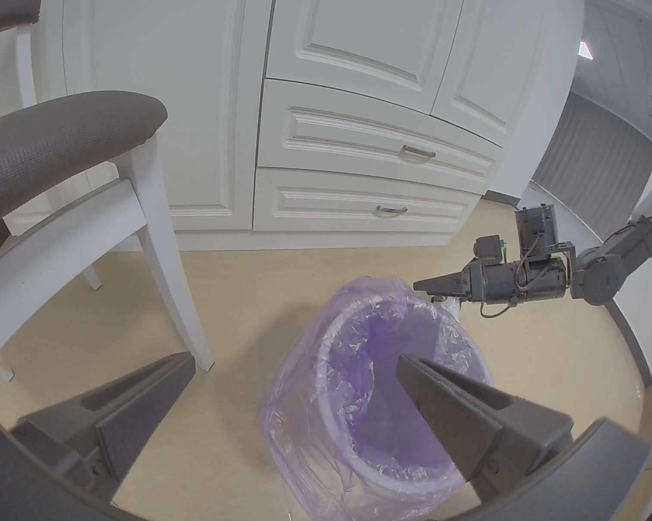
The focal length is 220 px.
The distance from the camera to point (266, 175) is 468 mm.
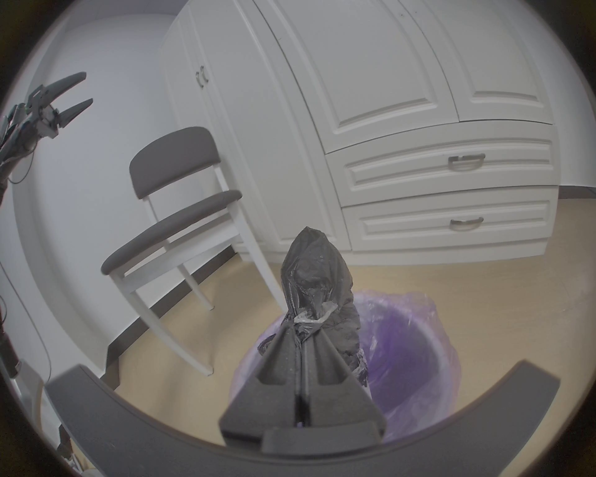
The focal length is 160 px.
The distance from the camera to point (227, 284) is 888 mm.
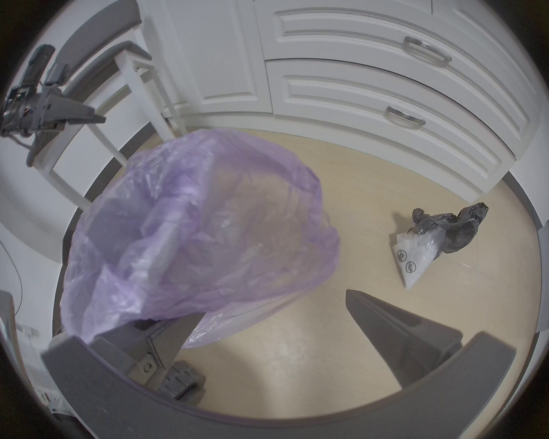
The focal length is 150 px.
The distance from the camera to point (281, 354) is 216 mm.
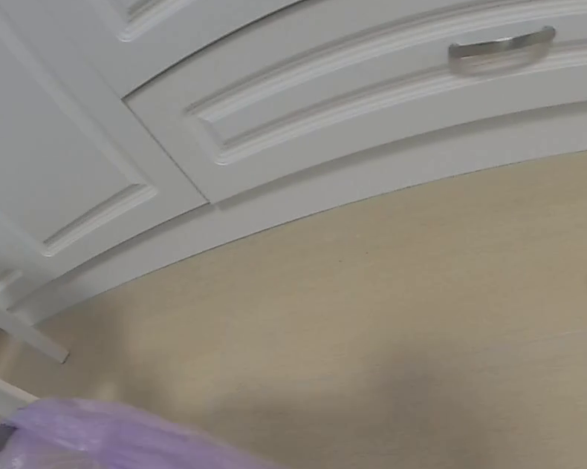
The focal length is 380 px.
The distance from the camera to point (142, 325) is 623 mm.
